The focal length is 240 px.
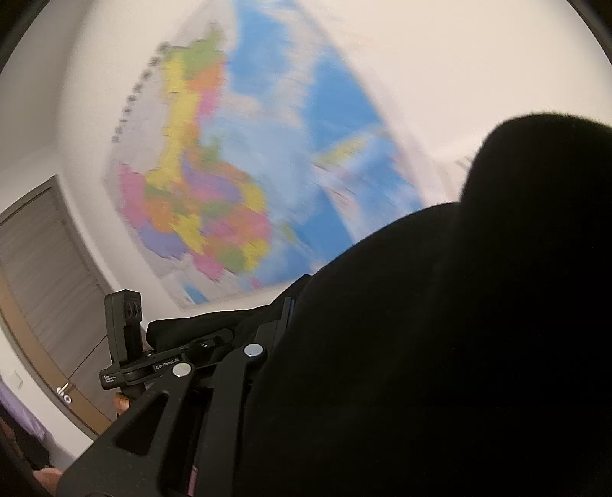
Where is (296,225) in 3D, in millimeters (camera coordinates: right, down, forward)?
(-19, -42, 433)

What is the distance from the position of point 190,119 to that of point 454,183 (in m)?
0.494

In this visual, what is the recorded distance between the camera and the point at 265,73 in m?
0.302

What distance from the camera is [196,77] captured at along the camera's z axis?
0.336 metres

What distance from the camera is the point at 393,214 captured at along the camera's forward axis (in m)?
0.354

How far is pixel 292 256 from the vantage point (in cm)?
47.3

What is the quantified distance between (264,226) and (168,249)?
393mm

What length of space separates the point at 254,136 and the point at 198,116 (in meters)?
0.144

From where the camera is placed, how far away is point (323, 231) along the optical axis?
1.376ft

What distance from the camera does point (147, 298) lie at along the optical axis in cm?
98.5

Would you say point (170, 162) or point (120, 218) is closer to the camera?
point (170, 162)

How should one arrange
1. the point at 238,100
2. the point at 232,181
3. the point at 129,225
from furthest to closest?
1. the point at 129,225
2. the point at 232,181
3. the point at 238,100

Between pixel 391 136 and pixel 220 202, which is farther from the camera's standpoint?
pixel 220 202

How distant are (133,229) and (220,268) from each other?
1.438ft

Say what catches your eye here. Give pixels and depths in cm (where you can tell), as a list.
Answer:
- coloured wall map (237, 183): 42.9 cm
- grey door (41, 275)

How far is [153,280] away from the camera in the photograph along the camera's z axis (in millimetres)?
825

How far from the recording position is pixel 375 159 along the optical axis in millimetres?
323

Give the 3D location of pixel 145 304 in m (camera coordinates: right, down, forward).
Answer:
(-0.874, 0.304, 1.049)
